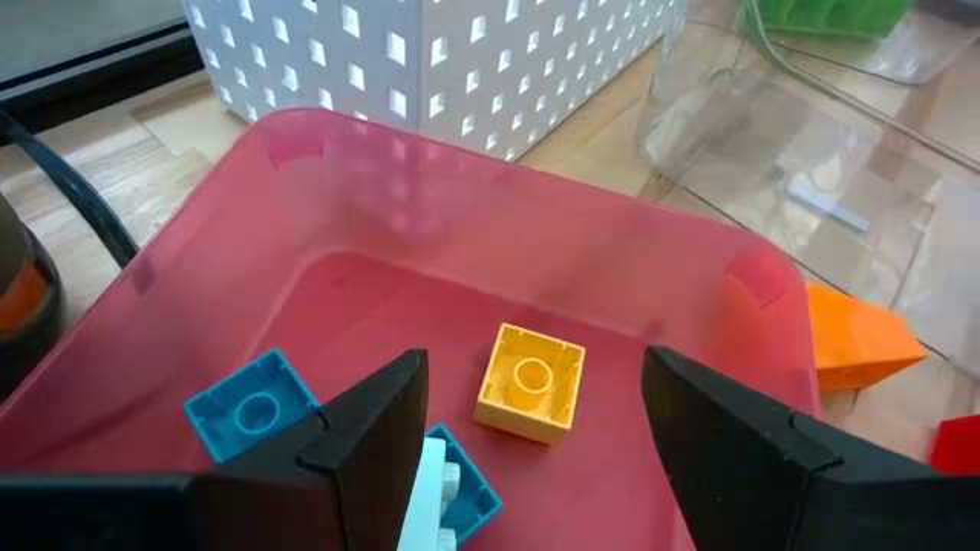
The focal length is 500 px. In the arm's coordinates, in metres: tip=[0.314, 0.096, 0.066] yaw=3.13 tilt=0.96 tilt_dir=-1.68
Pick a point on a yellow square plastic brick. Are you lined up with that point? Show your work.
Yellow square plastic brick: at (530, 380)
Going straight down, the gripper lands at: (492, 464)
Offset right in the image ≈ 0.011 m
Offset up in the image ≈ 0.023 m
Image right, in the arm's axes = (cos(yaw), sin(yaw)) = (cos(3.13), sin(3.13)) = (-1.000, 0.012)
Image up, in the arm's axes = (-sin(yaw), cos(yaw)) = (-0.012, -1.000)
Move = offset right × image right + offset up × image up = 0.011 × (-1.000, 0.012) + 0.023 × (-0.012, -1.000) = (-0.011, -0.023) m
Target = tip + move = (0.314, 0.096) + (-0.011, -0.023) = (0.303, 0.073) m
Distance to move = √((-0.011)² + (-0.023)²) = 0.025 m
Lined up (within 0.02 m)? 0.025 ≥ 0.02, so no
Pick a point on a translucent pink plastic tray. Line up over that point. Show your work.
Translucent pink plastic tray: at (672, 291)
Going straight down, the gripper lands at: (492, 464)
Offset right in the image ≈ 0.066 m
Offset up in the image ≈ 0.060 m
Image right, in the arm's axes = (cos(yaw), sin(yaw)) = (cos(3.13), sin(3.13)) = (-1.000, 0.012)
Image up, in the arm's axes = (-sin(yaw), cos(yaw)) = (-0.012, -1.000)
Move = offset right × image right + offset up × image up = 0.066 × (-1.000, 0.012) + 0.060 × (-0.012, -1.000) = (-0.067, -0.059) m
Target = tip + move = (0.314, 0.096) + (-0.067, -0.059) = (0.247, 0.037) m
Distance to move = √((-0.067)² + (-0.059)²) = 0.089 m
Already lined up (within 0.02 m)? 0.089 ≥ 0.02, so no
